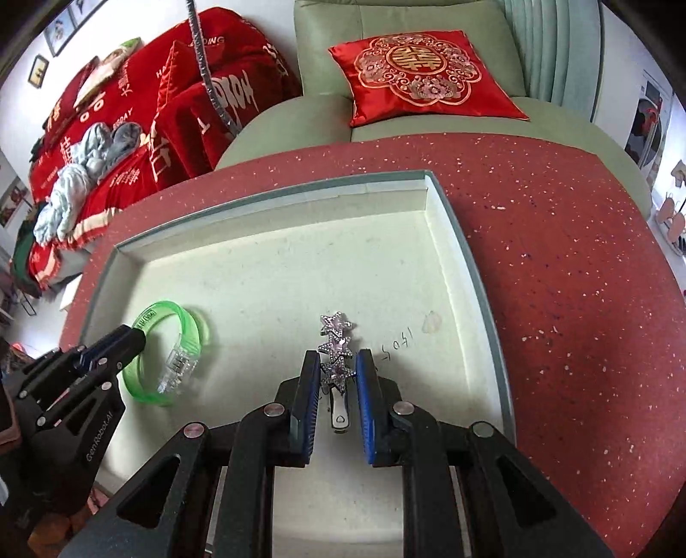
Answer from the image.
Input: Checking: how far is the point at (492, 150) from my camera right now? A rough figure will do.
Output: Maybe 21 cm.
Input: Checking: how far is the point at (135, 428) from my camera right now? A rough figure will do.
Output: Maybe 13 cm.
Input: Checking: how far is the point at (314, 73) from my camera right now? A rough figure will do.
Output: Maybe 62 cm.
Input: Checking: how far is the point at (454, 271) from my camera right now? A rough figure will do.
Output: Maybe 13 cm.
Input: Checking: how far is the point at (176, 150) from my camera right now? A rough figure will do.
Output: Maybe 51 cm.
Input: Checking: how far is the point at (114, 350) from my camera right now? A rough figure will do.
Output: Maybe 12 cm.
